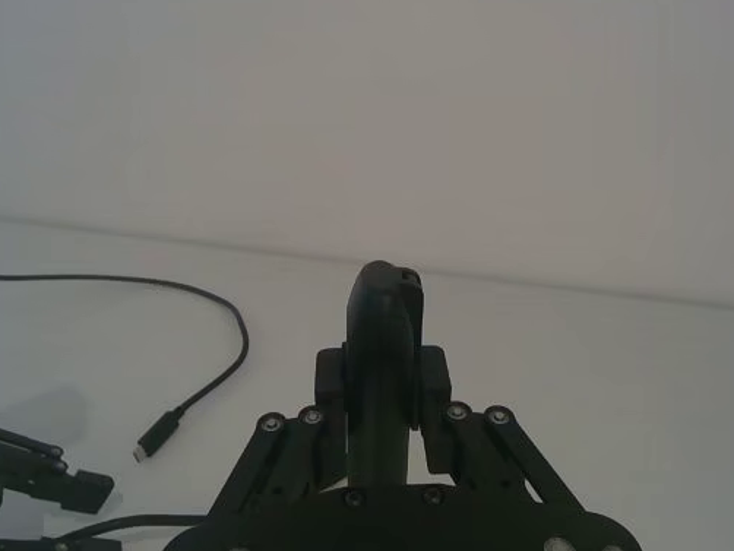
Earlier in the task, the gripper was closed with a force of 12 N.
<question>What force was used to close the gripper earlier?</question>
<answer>The gripper was closed with a force of 12 N.</answer>
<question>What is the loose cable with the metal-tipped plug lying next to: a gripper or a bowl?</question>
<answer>Gripper</answer>
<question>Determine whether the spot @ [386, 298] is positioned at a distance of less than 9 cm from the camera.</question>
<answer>No</answer>
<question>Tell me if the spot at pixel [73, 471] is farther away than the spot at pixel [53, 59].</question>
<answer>No</answer>
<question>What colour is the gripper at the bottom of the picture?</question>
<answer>Black</answer>
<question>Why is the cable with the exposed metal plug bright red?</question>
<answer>It isn't red; the cable with the exposed metal plug is black.</answer>
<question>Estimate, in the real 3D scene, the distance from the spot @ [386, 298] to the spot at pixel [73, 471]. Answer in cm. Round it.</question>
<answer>24</answer>
